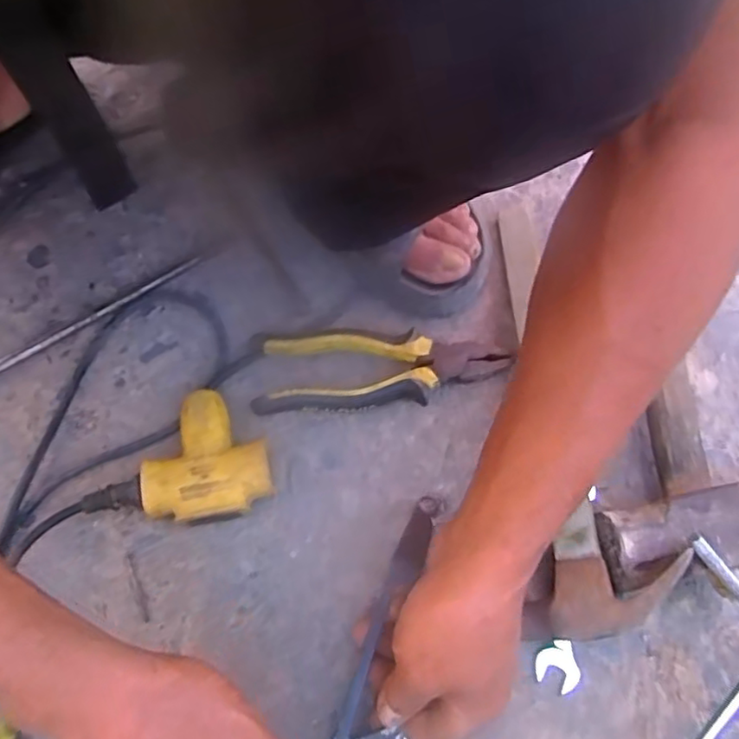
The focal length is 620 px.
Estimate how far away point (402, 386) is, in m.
0.449
